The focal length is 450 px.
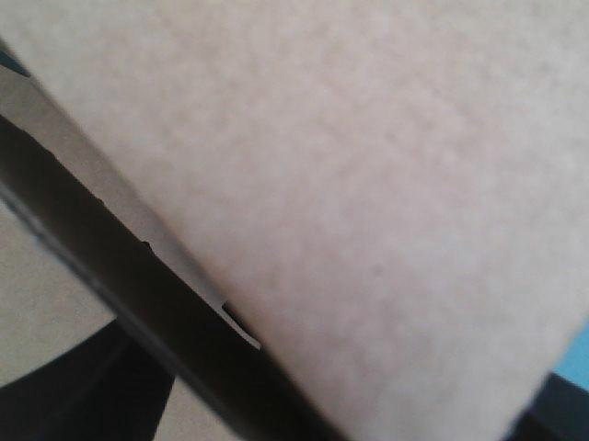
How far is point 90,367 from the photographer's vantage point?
0.259ft

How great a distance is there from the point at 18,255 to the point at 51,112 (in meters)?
0.091

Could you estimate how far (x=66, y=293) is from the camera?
26.2 cm

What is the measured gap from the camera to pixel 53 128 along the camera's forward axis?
0.944ft

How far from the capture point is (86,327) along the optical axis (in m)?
0.256

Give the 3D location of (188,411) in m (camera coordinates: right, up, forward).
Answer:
(-0.054, -0.109, 0.236)

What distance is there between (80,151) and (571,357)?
0.291 meters

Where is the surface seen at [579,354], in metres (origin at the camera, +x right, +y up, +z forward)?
(0.137, -0.074, 0.219)

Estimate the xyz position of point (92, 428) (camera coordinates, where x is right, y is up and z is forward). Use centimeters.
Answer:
(-3.2, -3.6, 7.2)

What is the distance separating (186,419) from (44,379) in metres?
0.181

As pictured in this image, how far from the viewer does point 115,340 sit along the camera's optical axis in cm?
9.0

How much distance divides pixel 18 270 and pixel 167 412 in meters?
0.121

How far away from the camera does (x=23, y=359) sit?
0.260m

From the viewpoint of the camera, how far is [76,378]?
0.247 ft

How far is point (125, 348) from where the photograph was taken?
3.45 inches

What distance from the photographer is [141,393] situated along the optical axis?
0.094m
